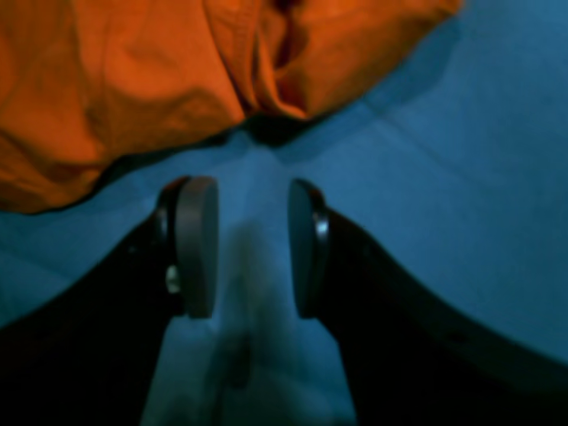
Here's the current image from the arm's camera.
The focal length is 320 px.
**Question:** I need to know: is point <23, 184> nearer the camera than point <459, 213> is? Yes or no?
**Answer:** No.

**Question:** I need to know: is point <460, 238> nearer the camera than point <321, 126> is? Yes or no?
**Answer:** Yes.

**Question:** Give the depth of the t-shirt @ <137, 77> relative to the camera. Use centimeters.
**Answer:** 14.7

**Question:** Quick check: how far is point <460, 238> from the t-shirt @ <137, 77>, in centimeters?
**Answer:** 15.5

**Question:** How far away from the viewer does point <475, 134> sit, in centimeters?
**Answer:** 13.2

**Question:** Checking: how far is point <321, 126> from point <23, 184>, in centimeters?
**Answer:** 20.0

